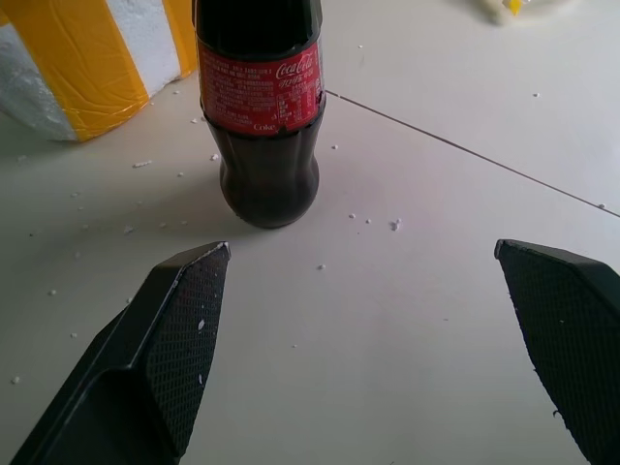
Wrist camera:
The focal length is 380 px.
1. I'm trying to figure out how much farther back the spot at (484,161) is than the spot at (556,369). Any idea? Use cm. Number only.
18.2
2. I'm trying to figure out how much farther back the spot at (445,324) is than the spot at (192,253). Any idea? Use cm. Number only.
10.4
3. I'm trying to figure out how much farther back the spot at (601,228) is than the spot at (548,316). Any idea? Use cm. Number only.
15.4
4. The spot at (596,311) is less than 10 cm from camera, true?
Yes.
